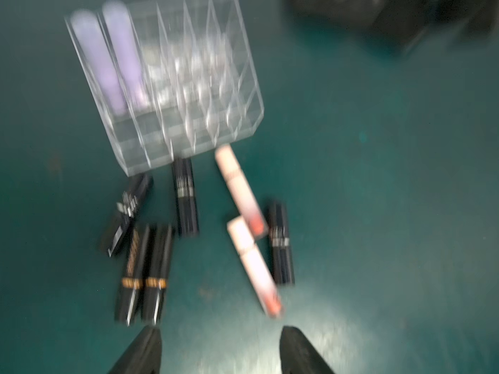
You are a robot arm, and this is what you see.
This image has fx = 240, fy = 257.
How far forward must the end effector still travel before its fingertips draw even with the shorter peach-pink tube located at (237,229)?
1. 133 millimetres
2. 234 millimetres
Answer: 1
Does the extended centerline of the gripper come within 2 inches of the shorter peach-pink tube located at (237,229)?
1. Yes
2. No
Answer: 1
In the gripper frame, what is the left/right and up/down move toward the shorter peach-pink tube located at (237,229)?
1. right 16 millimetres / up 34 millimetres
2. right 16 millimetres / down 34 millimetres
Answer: 2
